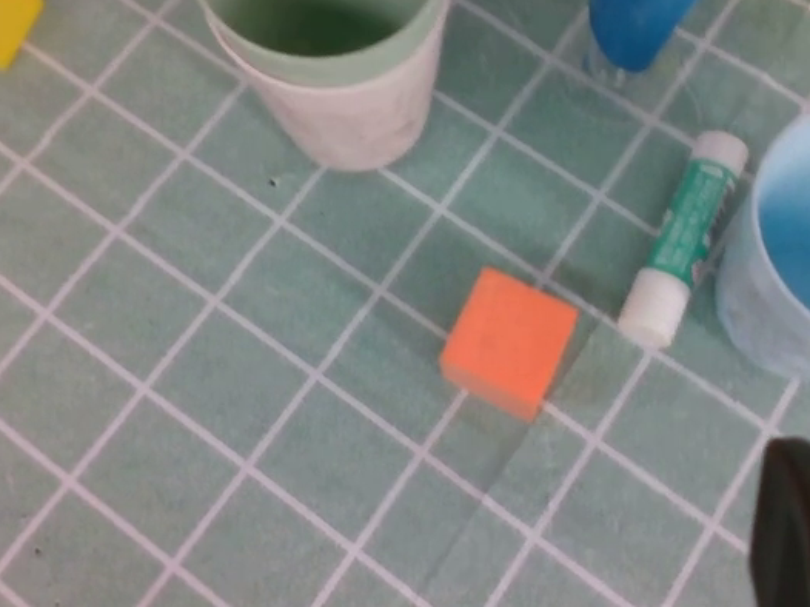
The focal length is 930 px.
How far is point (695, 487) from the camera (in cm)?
34.5
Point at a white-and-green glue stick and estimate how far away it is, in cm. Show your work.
Position in the image: (682, 239)
Edges: (637, 346), (728, 135)
Apparent size = sqrt((728 - 637)^2 + (346 - 135)^2) = 230 px
Physical size ≈ 9.3 cm
Distance = focal length * physical size / apparent size = 930 * 9.3 / 230 = 37.6 cm
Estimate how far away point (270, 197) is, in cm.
38.0
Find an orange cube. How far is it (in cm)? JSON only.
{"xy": [508, 344], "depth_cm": 32.2}
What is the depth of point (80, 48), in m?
0.397
